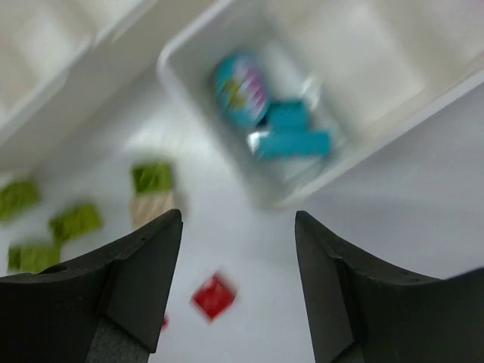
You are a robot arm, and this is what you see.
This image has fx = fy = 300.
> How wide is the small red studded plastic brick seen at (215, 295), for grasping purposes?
3.7 cm
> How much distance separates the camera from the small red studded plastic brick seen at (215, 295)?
29.3 cm
